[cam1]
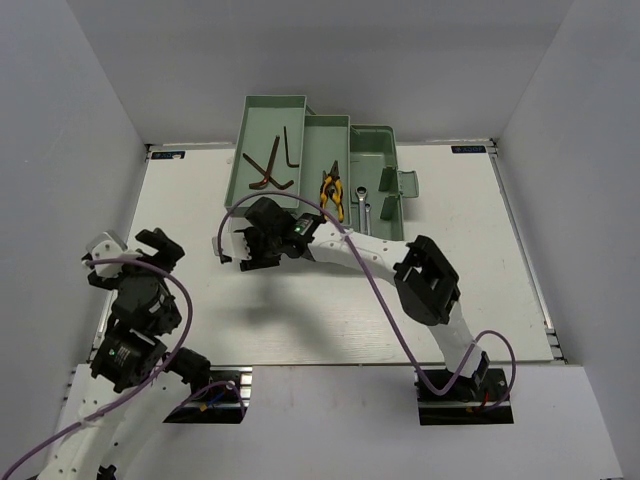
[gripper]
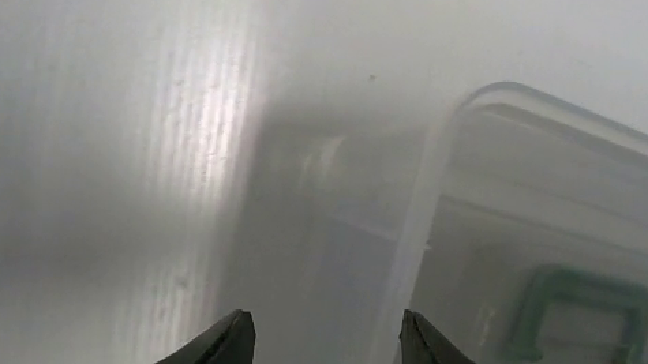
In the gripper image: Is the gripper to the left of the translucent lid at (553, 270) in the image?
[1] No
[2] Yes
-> [2]
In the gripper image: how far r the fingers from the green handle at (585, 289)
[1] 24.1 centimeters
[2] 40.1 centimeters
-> [1]
